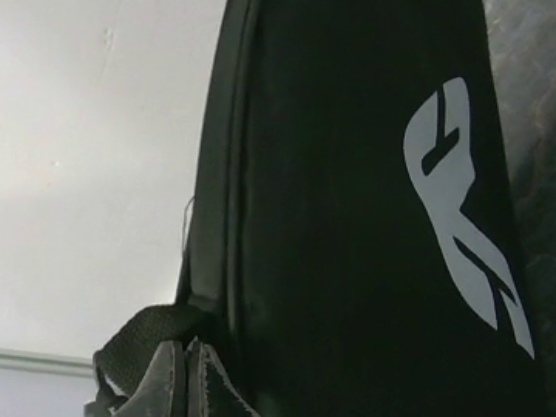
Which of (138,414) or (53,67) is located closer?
(138,414)

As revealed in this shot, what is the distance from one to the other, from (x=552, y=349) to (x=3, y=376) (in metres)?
0.972

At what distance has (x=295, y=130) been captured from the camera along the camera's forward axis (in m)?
0.173

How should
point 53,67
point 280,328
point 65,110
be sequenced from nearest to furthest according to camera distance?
point 280,328
point 53,67
point 65,110

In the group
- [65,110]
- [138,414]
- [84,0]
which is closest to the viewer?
[138,414]

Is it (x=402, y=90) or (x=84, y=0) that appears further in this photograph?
(x=84, y=0)

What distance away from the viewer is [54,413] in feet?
3.338

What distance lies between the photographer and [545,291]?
11.36 inches

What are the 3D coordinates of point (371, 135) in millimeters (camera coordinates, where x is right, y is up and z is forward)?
(27, 22, 190)

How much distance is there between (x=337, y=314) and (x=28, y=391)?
3.298 ft

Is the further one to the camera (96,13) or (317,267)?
(96,13)

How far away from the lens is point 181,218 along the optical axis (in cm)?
65.2

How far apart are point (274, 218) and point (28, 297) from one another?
0.748 m

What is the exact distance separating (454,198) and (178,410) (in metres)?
0.142

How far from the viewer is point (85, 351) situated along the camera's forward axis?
1.005m

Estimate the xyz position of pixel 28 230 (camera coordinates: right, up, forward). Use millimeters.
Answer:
(-284, -24, 661)

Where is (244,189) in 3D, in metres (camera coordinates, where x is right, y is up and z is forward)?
(-0.009, 0.005, 0.161)

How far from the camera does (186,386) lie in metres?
0.109

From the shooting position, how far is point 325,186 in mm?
175

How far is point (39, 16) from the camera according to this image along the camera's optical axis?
0.420 metres

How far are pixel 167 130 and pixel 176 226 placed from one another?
16.1 centimetres

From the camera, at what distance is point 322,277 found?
0.168 meters

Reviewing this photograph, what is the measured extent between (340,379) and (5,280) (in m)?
0.708
